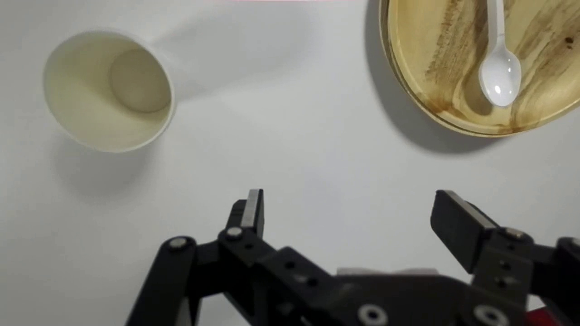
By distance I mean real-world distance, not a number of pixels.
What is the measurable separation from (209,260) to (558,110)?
1.293 ft

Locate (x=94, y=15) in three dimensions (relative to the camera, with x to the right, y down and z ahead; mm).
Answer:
(-167, -127, 282)

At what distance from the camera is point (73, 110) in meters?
0.232

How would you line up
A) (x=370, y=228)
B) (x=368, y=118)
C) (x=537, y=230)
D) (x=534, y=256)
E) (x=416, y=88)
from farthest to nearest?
(x=537, y=230), (x=370, y=228), (x=368, y=118), (x=416, y=88), (x=534, y=256)

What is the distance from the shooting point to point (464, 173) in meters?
0.414

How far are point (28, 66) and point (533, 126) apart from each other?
0.484 meters

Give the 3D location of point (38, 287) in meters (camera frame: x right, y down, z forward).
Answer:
(-0.269, 0.131, 0.355)

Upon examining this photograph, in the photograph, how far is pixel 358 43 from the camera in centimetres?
33.4

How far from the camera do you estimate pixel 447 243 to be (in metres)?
0.152

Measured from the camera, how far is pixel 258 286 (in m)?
0.098

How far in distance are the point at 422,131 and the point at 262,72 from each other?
19.5 cm

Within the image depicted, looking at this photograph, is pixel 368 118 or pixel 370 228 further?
pixel 370 228

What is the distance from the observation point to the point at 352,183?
15.28 inches

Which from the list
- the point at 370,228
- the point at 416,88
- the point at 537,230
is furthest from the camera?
the point at 537,230

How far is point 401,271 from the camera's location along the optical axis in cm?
44.8

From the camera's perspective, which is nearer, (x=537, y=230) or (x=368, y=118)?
(x=368, y=118)

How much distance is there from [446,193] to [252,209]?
0.090 metres

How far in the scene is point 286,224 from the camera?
389 mm

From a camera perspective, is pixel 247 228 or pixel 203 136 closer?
pixel 247 228

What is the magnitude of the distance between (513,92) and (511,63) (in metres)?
0.028

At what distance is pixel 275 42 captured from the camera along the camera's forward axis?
1.043 ft

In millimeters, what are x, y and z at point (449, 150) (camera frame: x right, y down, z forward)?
(190, -17, 399)

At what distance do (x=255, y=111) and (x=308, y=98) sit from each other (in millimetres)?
57
